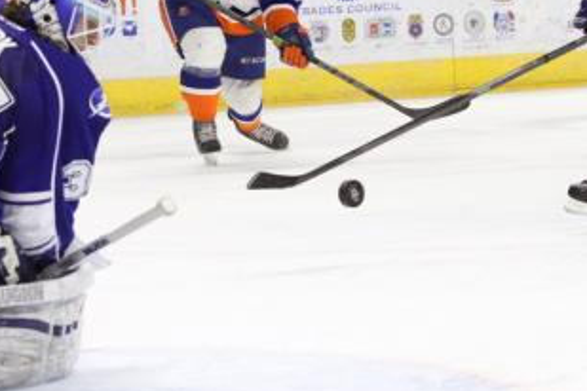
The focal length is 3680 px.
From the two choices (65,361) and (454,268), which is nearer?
(65,361)

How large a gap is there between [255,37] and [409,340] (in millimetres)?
6600

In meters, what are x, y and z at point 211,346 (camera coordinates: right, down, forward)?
(-0.15, 0.29, 6.95)

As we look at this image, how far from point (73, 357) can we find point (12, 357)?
0.31 meters

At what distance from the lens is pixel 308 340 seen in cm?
702

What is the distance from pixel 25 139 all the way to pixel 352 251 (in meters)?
3.41

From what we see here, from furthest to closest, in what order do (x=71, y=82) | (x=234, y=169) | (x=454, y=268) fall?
(x=234, y=169) → (x=454, y=268) → (x=71, y=82)

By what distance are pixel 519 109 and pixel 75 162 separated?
10.1m

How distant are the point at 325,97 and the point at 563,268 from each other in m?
8.69

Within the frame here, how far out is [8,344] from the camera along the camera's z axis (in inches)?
238

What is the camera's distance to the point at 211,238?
9830mm

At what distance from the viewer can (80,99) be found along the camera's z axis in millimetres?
5908

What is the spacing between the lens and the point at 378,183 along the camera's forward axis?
11872 mm

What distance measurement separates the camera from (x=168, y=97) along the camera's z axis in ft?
54.8

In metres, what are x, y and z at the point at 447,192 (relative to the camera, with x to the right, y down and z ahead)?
(0.47, -0.01, 11.34)

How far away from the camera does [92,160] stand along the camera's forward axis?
6.10 metres

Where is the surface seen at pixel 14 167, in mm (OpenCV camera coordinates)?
(-454, -45, 5962)

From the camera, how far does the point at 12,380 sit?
20.1 ft

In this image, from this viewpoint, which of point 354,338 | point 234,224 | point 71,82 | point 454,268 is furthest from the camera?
point 234,224

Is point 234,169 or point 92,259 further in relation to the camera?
point 234,169

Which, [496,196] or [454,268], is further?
[496,196]

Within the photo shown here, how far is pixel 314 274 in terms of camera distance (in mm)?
8607

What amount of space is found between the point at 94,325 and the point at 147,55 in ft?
30.1
